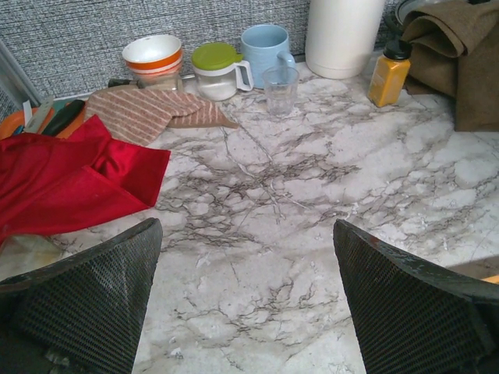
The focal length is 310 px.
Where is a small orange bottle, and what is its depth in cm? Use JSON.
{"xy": [391, 73], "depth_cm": 50.4}
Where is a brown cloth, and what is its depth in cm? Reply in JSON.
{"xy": [453, 35], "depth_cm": 44.1}
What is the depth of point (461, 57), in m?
0.480
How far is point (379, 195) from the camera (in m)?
0.445
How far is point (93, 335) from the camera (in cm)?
8.6
